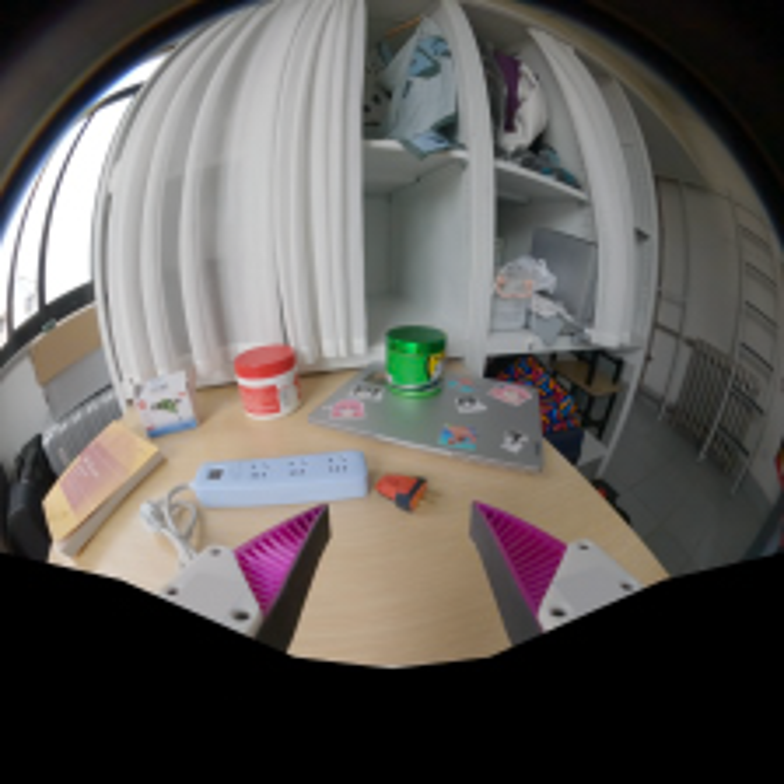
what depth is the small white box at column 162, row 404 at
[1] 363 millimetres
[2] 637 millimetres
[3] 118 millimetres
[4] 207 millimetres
1
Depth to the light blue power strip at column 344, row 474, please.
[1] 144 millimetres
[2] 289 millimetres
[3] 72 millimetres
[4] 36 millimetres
2
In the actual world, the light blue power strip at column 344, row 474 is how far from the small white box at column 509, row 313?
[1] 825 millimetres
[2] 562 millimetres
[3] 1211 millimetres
2
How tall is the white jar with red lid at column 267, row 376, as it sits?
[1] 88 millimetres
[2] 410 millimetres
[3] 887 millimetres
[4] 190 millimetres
1
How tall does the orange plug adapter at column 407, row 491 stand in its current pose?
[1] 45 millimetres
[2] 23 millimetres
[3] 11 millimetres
2
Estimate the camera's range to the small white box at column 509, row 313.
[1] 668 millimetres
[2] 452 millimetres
1
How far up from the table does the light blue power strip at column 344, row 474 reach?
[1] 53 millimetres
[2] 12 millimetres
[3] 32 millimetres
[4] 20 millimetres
3
